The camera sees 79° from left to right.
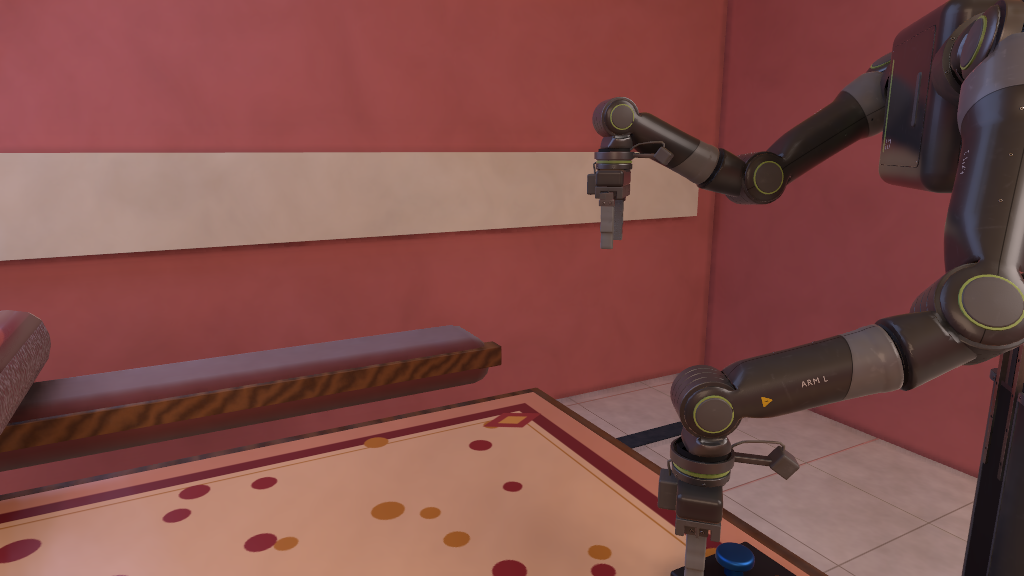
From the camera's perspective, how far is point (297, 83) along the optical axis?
2.454 meters

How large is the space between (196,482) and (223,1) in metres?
1.960

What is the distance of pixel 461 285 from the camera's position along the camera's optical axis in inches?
116.23

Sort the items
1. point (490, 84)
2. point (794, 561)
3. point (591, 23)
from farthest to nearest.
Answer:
1. point (591, 23)
2. point (490, 84)
3. point (794, 561)

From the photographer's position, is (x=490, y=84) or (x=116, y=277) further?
(x=490, y=84)

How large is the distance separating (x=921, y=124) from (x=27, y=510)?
4.684ft

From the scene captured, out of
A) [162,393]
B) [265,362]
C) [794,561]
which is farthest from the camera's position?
[265,362]

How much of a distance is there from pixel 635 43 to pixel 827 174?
114.0 cm

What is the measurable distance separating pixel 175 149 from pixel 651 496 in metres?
2.157

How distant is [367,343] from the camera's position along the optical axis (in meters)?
1.486

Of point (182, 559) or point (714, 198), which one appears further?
point (714, 198)

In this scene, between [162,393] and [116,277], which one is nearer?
[162,393]

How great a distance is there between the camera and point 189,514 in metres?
0.905

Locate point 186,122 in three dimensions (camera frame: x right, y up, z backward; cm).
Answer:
(-120.6, 61.3, -230.2)

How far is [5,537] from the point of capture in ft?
2.795

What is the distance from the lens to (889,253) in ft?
9.001

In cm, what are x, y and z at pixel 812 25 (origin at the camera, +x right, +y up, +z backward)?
(143.1, 125.0, -295.8)

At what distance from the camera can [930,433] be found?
2.666 meters

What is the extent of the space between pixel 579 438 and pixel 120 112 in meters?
2.053

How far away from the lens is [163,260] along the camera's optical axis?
2350mm

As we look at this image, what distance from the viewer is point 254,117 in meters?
2.405

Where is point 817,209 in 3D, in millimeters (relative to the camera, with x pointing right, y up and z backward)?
(1492, 383, -3033)

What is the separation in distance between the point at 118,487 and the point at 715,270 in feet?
10.723
